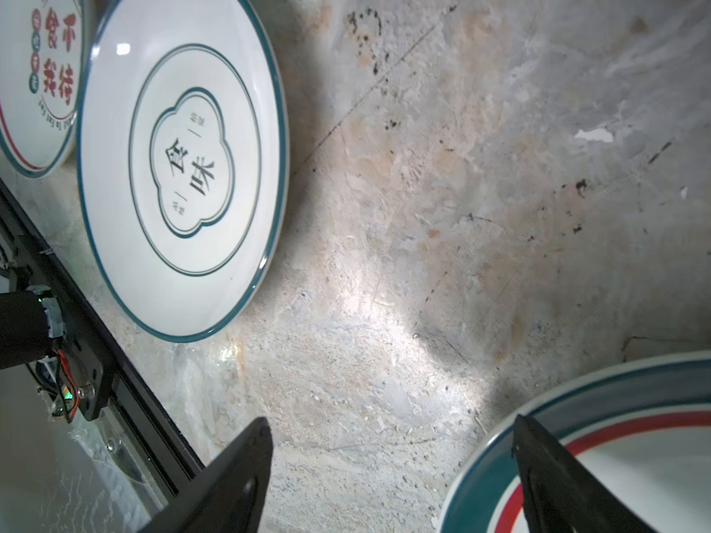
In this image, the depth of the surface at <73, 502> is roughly 361 mm.
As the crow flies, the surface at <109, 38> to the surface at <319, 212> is 188 mm.
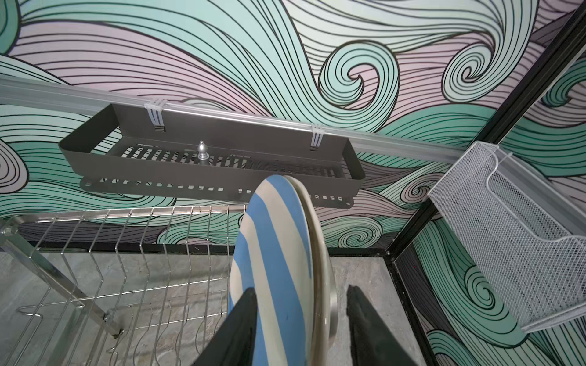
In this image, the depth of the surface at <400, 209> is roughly 621 mm.
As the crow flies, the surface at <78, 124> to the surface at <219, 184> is 317 mm.
